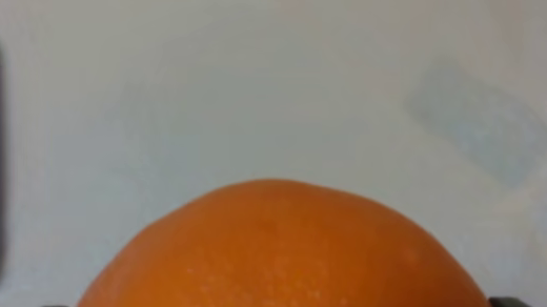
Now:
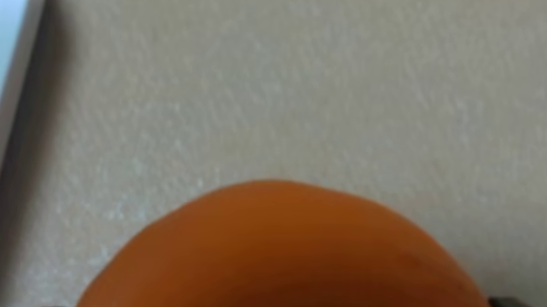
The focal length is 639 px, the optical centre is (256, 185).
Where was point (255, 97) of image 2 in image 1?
[72, 70]
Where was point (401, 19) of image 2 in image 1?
[124, 14]
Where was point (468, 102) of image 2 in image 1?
[171, 42]
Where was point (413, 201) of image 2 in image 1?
[164, 97]
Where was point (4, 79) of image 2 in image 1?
out of view
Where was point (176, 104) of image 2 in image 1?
[38, 85]
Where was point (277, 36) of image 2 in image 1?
[72, 39]
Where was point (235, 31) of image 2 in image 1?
[52, 43]
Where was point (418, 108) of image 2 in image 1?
[149, 52]
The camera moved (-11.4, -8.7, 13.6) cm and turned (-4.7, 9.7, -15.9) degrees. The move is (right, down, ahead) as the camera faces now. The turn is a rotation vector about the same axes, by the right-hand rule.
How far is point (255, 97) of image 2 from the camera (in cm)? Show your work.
Match in image 1: (72, 70)
Lens distortion: small
With the camera's turn undone = (72, 70) rotated by (4.7, -9.7, 15.9) degrees = (-6, -60)
Disparity in x = -6 - 255 = -261 px
Pixels from centre = -6 - 256 = -262 px
Depth = (focal length * move right - pixels from centre * move ahead) / disparity = (639 * (-11.4) - (-262) * 13.6) / (-261) = (-7284.6 - (-3563.2)) / (-261) = -3721.4 / (-261) = 14.3 cm
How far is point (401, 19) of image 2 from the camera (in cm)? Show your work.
Match in image 1: (124, 14)
Lens distortion: small
With the camera's turn undone = (124, 14) rotated by (4.7, -9.7, 15.9) degrees = (67, -100)
Disparity in x = 67 - 401 = -334 px
Pixels from centre = 67 - 256 = -189 px
Depth = (focal length * move right - pixels from centre * move ahead) / disparity = (639 * (-11.4) - (-189) * 13.6) / (-334) = (-7284.6 - (-2570.4)) / (-334) = -4714.2 / (-334) = 14.1 cm
